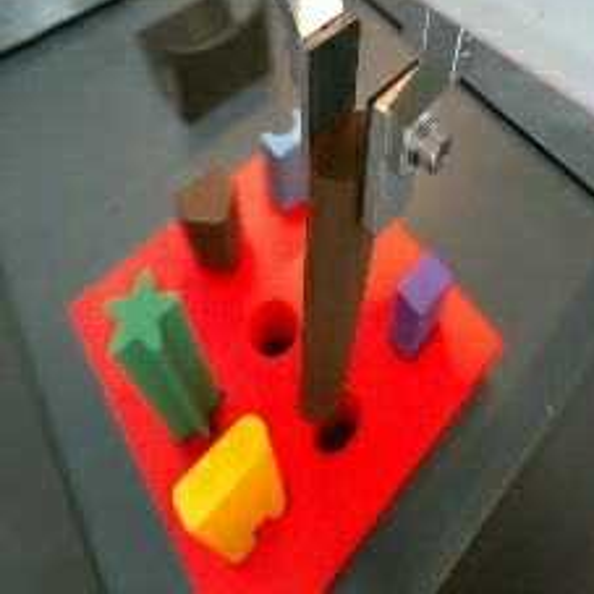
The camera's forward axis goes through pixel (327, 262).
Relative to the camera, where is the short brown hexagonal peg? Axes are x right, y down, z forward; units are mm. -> -82, -28, 281
